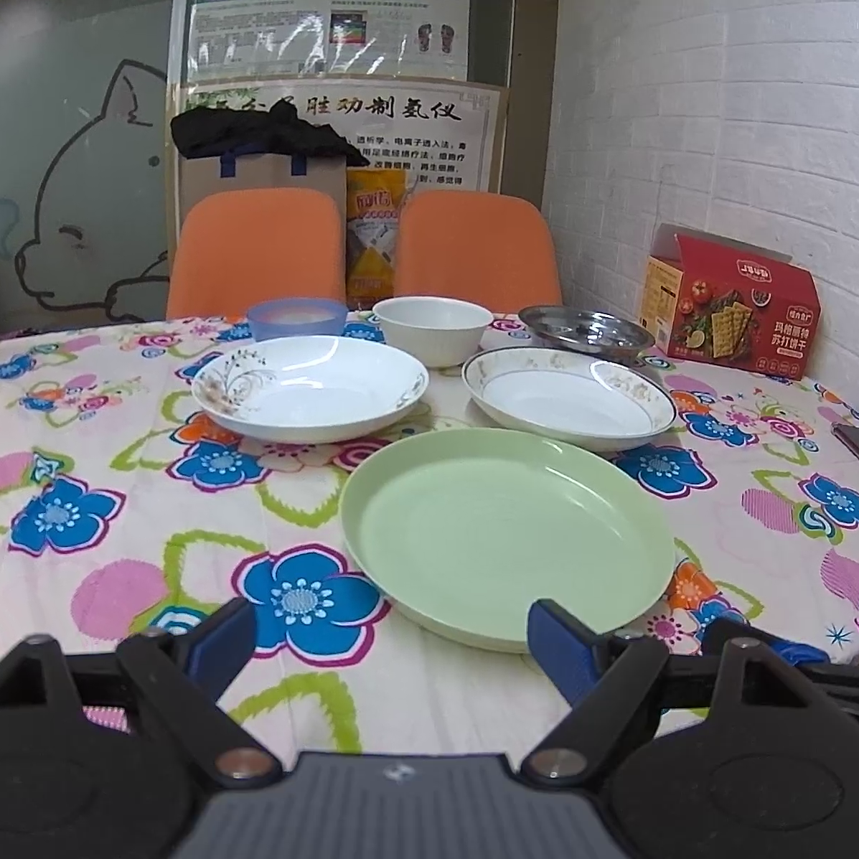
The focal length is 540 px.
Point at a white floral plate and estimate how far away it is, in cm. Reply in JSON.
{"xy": [289, 390], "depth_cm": 43.3}
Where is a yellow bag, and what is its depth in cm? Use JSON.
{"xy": [373, 189], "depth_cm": 128.2}
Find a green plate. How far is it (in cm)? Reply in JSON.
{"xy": [468, 526], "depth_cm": 29.5}
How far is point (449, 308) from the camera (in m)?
0.53
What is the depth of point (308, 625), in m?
0.23
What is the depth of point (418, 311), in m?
0.53
